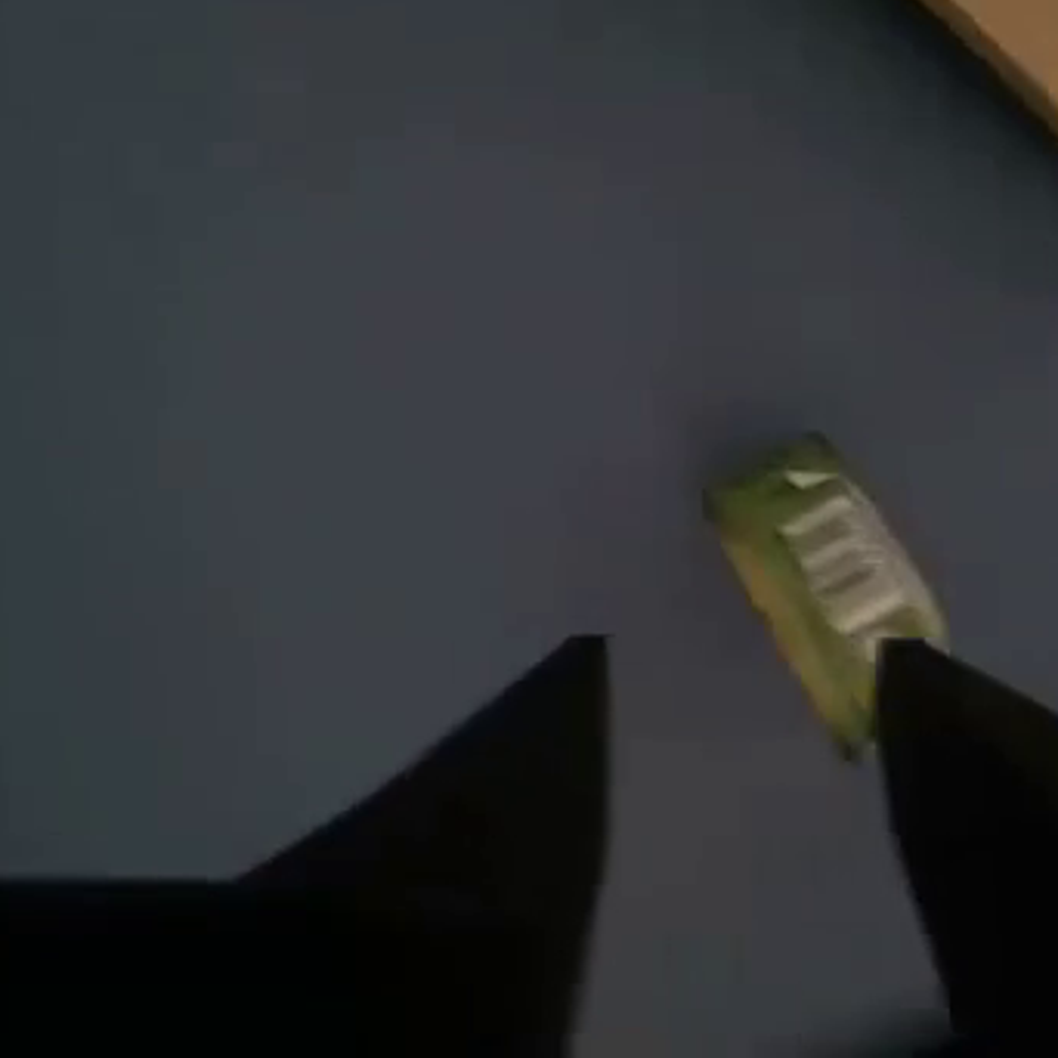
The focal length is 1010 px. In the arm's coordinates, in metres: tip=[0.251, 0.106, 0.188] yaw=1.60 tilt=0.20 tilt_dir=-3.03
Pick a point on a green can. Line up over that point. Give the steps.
Green can: pixel (818, 589)
Where the gripper would land: (714, 491)
Gap right in the picture ~ 0.022 m
Gap up in the picture ~ -0.019 m
Picture right, in the arm's axes = (cos(yaw), sin(yaw)) = (cos(1.60), sin(1.60)) = (-0.029, 1.000)
Picture up, in the arm's axes = (-sin(yaw), cos(yaw)) = (-1.000, -0.029)
Move = gap right * picture right + gap up * picture up = 0.022 * (-0.029, 1.000) + (-0.019) * (-1.000, -0.029) = (0.018, 0.023) m
Goal = tip + move = (0.251, 0.106) + (0.018, 0.023) = (0.269, 0.129) m
Distance to move = sqrt(0.018**2 + 0.023**2) = 0.029 m
Lined up already (within 0.02 m)? 0.029 >= 0.02, so no
